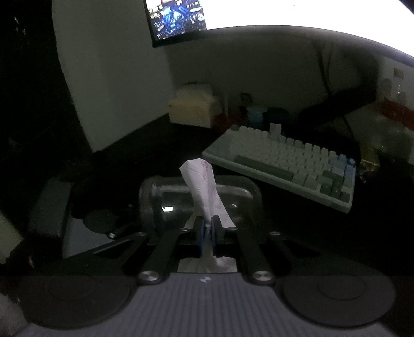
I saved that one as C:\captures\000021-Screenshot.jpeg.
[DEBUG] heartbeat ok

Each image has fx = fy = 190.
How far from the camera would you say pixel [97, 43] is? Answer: Pixel [97, 43] sits about 786 mm away.
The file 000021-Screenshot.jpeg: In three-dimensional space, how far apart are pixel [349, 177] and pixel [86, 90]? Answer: 1273 mm or so.
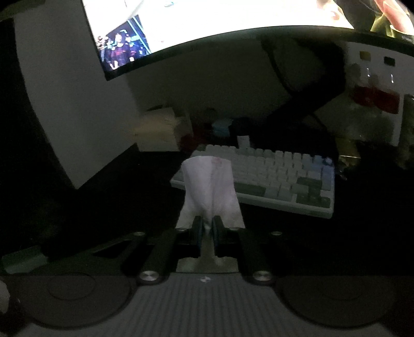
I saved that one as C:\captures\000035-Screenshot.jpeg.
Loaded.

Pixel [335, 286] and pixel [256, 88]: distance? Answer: Close to 530 mm.
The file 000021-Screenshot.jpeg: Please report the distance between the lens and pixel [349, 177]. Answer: The camera is 282 mm from pixel [349, 177].
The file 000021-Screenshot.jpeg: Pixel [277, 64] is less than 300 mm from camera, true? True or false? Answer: False.
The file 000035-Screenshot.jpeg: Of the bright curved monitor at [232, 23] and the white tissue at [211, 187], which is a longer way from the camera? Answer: That's the bright curved monitor.
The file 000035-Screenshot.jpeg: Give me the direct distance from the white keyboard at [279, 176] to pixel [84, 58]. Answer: About 1001 mm apart.
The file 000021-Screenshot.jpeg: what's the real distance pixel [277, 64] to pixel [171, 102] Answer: The distance is about 346 mm.
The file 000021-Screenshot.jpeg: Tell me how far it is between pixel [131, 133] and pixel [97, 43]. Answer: approx 758 mm
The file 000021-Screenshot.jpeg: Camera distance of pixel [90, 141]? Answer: It's roughly 1085 mm from the lens.
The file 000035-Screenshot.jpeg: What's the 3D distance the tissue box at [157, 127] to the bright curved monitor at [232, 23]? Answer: About 386 mm.
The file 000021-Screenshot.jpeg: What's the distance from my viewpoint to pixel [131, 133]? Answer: I'd say 586 mm.
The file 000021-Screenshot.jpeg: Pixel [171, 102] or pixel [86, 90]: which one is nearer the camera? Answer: Pretty sure it's pixel [171, 102].
